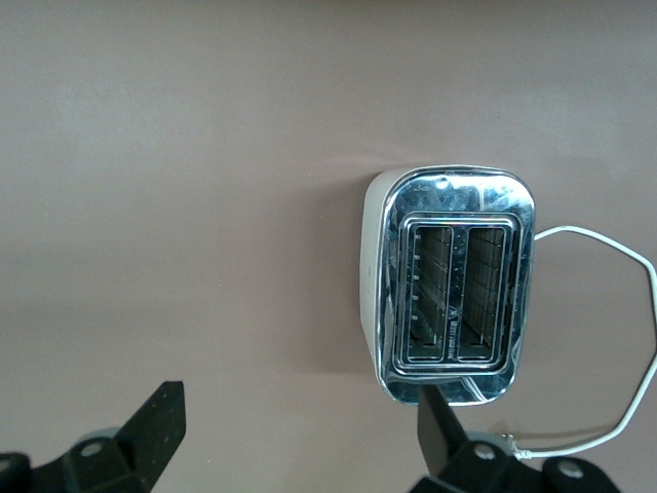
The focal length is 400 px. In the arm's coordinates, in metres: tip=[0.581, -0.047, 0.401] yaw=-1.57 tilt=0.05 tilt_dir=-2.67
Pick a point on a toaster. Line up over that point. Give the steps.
Toaster: pixel (452, 282)
Where the gripper would land: (314, 245)
Offset right in the image ≈ 0.137 m
Offset up in the image ≈ -0.012 m
Image right, in the arm's axes = (cos(yaw), sin(yaw)) = (cos(-1.57), sin(-1.57)) = (0.001, -1.000)
Image up, in the arm's axes = (-sin(yaw), cos(yaw)) = (1.000, 0.001)
Move = offset right × image right + offset up × image up = 0.137 × (0.001, -1.000) + (-0.012) × (1.000, 0.001) = (-0.012, -0.137) m
Target = tip + move = (0.581, -0.047) + (-0.012, -0.137) = (0.569, -0.184) m
Distance to move = √((-0.012)² + (-0.137)²) = 0.138 m
Lined up before the move (within 0.02 m)? 0.138 ≥ 0.02, so no
